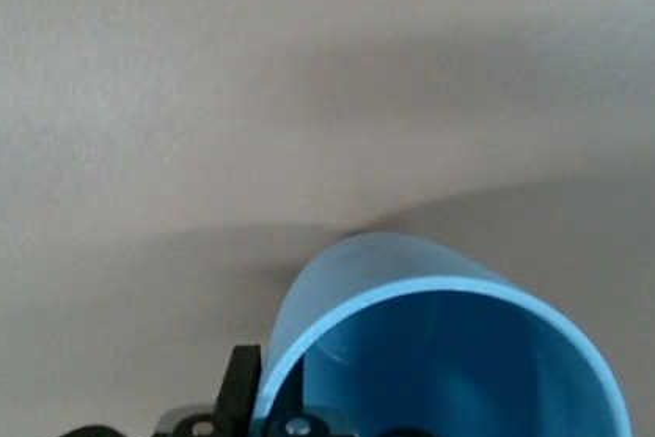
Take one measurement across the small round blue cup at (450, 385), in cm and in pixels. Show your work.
Actual size ~ 7.7 cm
Endpoints: (259, 386), (617, 385)
Size in the image = sqrt((617 - 259)**2 + (386 - 385)**2) = 358 px
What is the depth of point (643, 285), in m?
0.226
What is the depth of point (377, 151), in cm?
22.0
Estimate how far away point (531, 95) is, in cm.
21.7
